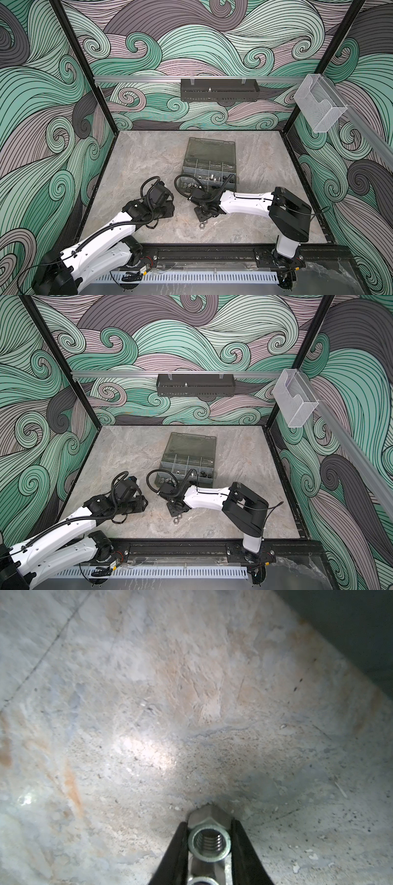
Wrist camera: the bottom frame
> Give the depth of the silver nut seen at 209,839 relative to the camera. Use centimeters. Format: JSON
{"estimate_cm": 9.5}
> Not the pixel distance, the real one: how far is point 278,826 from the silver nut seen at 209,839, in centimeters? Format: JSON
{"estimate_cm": 4.1}
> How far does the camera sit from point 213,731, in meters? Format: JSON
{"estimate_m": 0.086}
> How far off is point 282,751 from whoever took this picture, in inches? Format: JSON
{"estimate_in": 3.3}
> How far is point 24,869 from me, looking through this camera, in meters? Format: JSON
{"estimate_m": 0.122}
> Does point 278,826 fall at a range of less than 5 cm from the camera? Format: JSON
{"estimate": false}
